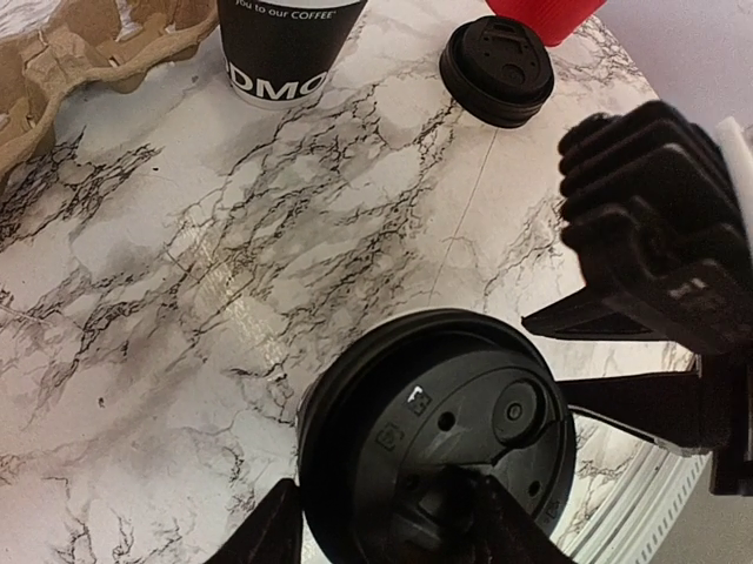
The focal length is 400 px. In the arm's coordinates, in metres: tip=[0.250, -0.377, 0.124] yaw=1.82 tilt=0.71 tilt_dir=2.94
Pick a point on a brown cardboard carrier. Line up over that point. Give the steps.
Brown cardboard carrier: at (82, 46)
Where the gripper would land: (387, 496)
Error right in the image ≈ -0.151 m
Error up in the image ≈ 0.201 m
Image right, in the arm's axes = (cos(yaw), sin(yaw)) = (cos(1.82), sin(1.82)) = (-0.247, 0.969)
Image up, in the arm's axes = (-sin(yaw), cos(yaw)) = (-0.969, -0.247)
Move = error right × image right + error up × image up = -0.151 × (-0.247, 0.969) + 0.201 × (-0.969, -0.247) = (-0.157, -0.196) m
Target = tip + move = (0.250, -0.377) + (-0.157, -0.196) = (0.093, -0.573) m
Length of the move = √((-0.157)² + (-0.196)²) = 0.251 m
Lined up already (within 0.02 m)? 0.251 ≥ 0.02, so no
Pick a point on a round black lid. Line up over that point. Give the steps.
Round black lid: at (495, 65)
Where the gripper would land: (387, 496)
Error right in the image ≈ 0.115 m
Error up in the image ≈ 0.238 m
Image right, in the arm's axes = (cos(yaw), sin(yaw)) = (cos(1.82), sin(1.82)) = (-0.247, 0.969)
Image up, in the arm's axes = (-sin(yaw), cos(yaw)) = (-0.969, -0.247)
Move = error right × image right + error up × image up = 0.115 × (-0.247, 0.969) + 0.238 × (-0.969, -0.247) = (-0.259, 0.053) m
Target = tip + move = (0.250, -0.377) + (-0.259, 0.053) = (-0.009, -0.324) m
Length of the move = √((-0.259)² + 0.053²) = 0.264 m
Lined up already (within 0.02 m)? 0.264 ≥ 0.02, so no
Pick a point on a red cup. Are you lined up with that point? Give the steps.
Red cup: at (553, 18)
Where the gripper would land: (387, 496)
Error right in the image ≈ 0.204 m
Error up in the image ≈ 0.343 m
Image right, in the arm's axes = (cos(yaw), sin(yaw)) = (cos(1.82), sin(1.82)) = (-0.247, 0.969)
Image up, in the arm's axes = (-sin(yaw), cos(yaw)) = (-0.969, -0.247)
Move = error right × image right + error up × image up = 0.204 × (-0.247, 0.969) + 0.343 × (-0.969, -0.247) = (-0.383, 0.113) m
Target = tip + move = (0.250, -0.377) + (-0.383, 0.113) = (-0.133, -0.264) m
Length of the move = √((-0.383)² + 0.113²) = 0.399 m
Lined up (within 0.02 m)? 0.399 ≥ 0.02, so no
